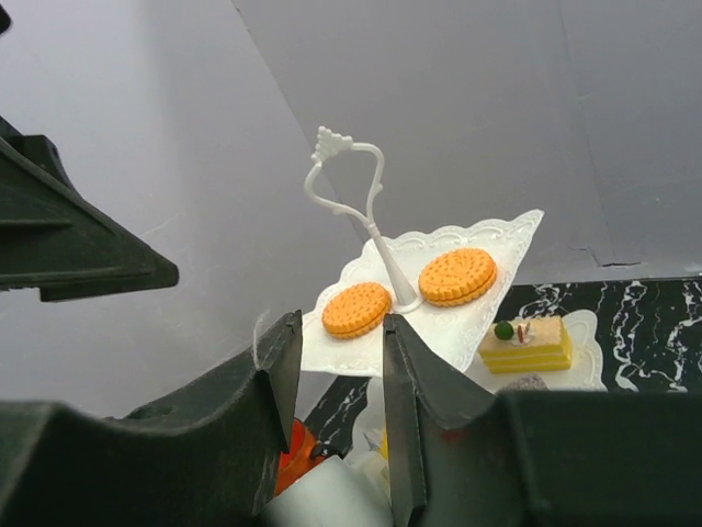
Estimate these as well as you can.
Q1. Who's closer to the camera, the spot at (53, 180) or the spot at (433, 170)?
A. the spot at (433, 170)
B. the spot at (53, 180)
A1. B

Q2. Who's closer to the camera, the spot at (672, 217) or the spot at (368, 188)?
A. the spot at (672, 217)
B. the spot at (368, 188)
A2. A

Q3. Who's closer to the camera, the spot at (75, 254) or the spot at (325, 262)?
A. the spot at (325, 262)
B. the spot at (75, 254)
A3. B

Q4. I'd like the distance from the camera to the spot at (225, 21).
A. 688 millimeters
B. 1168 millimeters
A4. A

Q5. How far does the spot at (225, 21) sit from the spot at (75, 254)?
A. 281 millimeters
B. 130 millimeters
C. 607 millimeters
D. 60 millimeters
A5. C

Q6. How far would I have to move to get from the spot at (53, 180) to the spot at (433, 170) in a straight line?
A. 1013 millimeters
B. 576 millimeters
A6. B

